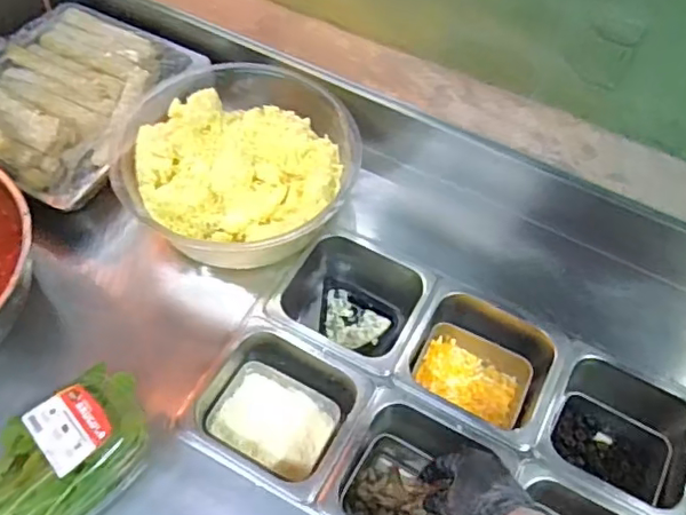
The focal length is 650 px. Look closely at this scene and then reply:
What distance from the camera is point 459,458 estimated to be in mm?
647

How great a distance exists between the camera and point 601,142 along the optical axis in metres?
2.015

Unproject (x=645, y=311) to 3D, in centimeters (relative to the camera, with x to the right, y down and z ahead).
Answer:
(38.9, 7.0, 83.7)

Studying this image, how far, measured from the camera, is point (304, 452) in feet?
2.455

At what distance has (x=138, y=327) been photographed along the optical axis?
2.528 ft

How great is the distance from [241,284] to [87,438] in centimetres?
26.8

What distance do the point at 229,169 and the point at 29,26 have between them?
0.396m

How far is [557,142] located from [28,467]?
1868 millimetres

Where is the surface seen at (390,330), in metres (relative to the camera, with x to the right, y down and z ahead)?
(0.063, 0.096, 0.858)

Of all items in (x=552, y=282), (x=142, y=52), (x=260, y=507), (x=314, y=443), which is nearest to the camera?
(x=260, y=507)

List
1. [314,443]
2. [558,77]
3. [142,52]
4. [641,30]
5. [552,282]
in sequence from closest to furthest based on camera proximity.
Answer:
[314,443]
[552,282]
[142,52]
[641,30]
[558,77]

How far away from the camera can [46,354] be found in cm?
74.2

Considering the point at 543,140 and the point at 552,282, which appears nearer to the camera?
the point at 552,282

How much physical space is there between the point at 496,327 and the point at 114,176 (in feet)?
1.647

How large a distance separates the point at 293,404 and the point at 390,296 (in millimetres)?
213

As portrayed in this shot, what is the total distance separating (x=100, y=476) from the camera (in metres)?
0.629

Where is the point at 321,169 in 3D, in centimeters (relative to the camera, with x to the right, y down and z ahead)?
(-2.7, -11.1, 82.3)

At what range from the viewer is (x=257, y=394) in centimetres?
78.6

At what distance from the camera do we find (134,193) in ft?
2.511

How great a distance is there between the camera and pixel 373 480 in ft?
2.532

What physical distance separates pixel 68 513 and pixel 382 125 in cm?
68.4

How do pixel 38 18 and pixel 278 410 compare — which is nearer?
pixel 278 410
